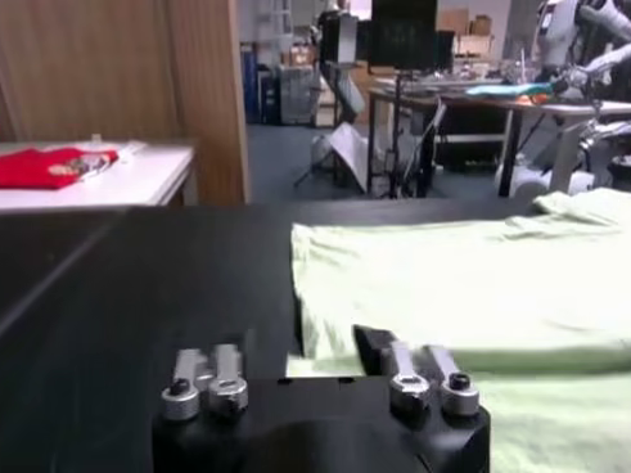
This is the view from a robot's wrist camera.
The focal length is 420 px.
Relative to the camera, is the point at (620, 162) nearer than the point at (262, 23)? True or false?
True
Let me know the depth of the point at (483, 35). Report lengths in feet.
Looks like 21.6 feet.
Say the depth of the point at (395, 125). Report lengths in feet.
The depth is 7.7 feet.
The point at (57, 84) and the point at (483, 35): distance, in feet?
Roughly 22.5 feet in a straight line.
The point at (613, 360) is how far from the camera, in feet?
0.9 feet or so.
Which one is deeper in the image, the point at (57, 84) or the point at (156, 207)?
The point at (57, 84) sits farther back.
